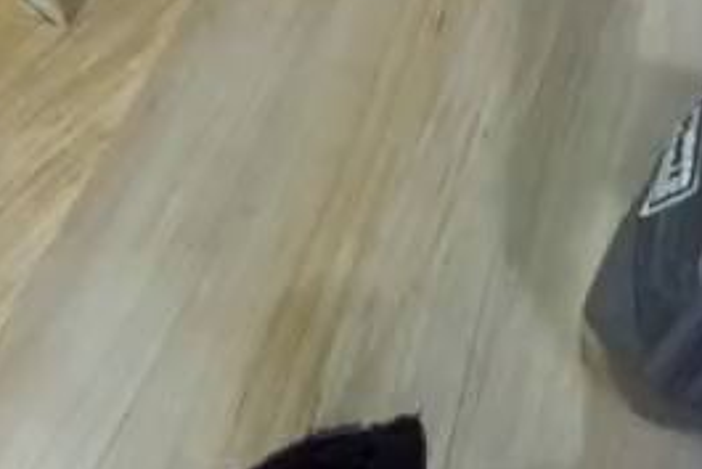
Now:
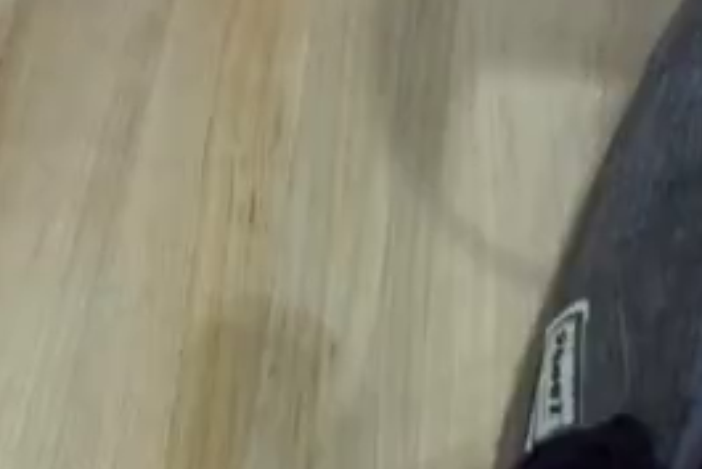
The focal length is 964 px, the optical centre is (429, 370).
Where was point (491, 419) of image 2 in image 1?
[609, 215]
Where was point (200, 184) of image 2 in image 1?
out of view
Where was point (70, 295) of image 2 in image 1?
[282, 52]
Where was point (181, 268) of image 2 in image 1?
[374, 50]
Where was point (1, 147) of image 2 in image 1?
out of view
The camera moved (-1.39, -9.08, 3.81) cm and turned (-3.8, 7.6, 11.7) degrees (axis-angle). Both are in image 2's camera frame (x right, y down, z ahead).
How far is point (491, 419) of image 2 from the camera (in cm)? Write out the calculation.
Same point in image 1: (609, 215)
Lens distortion: small
Without the rotation = (609, 215) rotated by (3.8, -7.6, -11.7) degrees = (440, 131)
Parallax in y = 131 - 419 = -288 px
Pixels from centre = 131 - 370 = -239 px
Depth = (focal length * move down - pixels from centre * move ahead) / parallax = (964 * (-9.08) - (-239) * 3.81) / (-288) = (-8753.12 - (-910.59)) / (-288) = -7842.53 / (-288) = 27.2 cm
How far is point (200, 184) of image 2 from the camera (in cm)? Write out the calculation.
Same point in image 1: out of view, so can't triangulate
Depth ~ 28.6 cm
